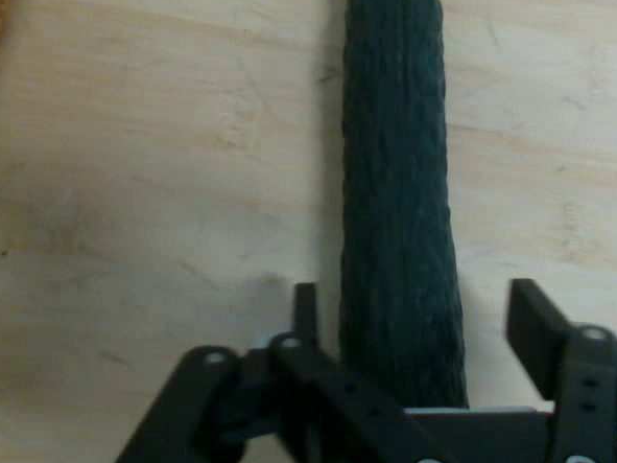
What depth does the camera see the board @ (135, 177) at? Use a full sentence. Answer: The board @ (135, 177) appears at a camera distance of 0.213 m.
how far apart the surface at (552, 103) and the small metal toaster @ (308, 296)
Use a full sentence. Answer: The camera can't see the small metal toaster from here.
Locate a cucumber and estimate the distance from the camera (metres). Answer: (398, 177), 0.197 m
